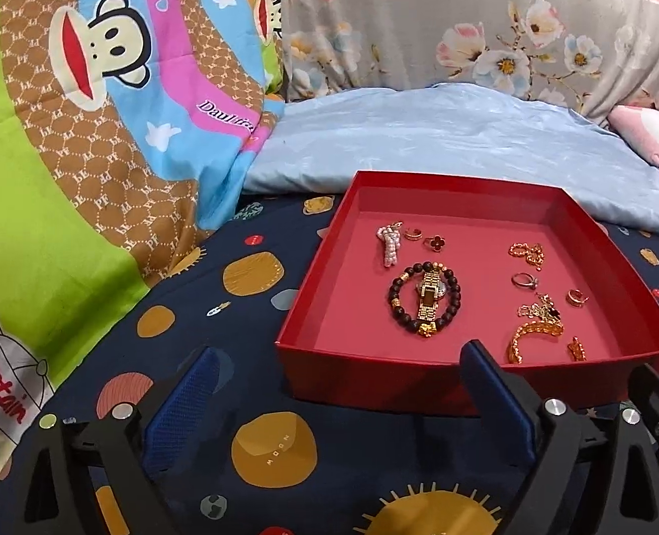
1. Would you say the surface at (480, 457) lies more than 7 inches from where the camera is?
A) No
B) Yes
A)
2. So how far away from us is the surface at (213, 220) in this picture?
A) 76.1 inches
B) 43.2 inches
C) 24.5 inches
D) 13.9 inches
D)
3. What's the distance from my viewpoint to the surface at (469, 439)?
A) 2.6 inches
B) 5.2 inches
B)
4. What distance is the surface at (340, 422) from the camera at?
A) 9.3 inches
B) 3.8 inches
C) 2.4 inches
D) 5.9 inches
D)
